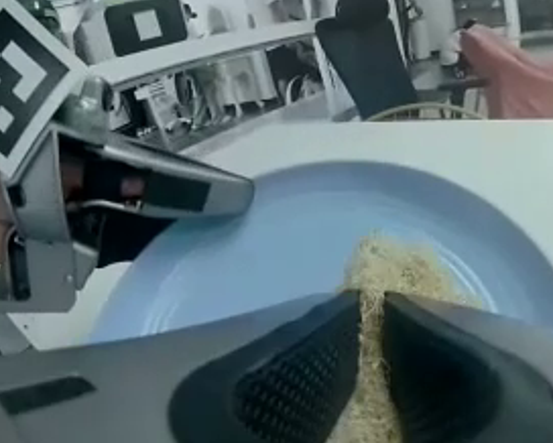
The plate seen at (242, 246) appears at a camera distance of 24 centimeters.
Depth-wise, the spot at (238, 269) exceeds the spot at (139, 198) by 6 centimeters.
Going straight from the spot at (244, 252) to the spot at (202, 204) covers 6 centimeters.
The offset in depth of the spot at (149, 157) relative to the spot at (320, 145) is -37 centimeters.
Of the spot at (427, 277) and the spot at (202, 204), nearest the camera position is the spot at (427, 277).
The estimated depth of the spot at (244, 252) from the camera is 24 centimeters.
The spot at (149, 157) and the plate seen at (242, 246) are 9 centimeters apart.
